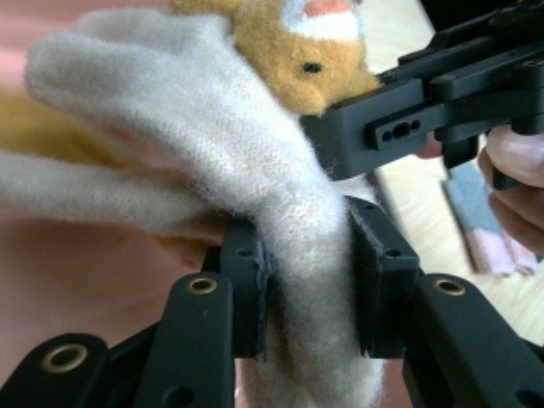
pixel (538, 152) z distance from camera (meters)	0.123
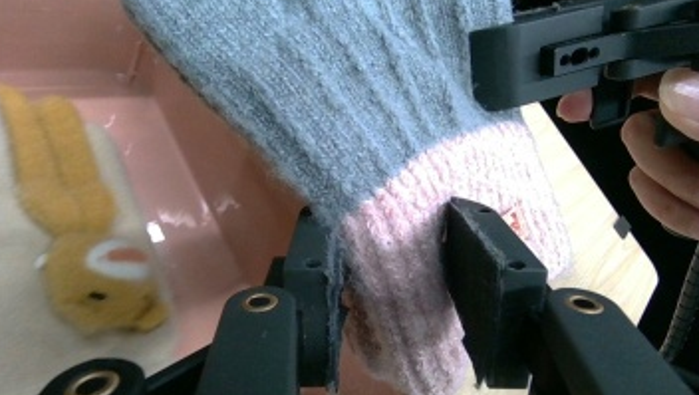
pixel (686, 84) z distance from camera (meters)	0.131
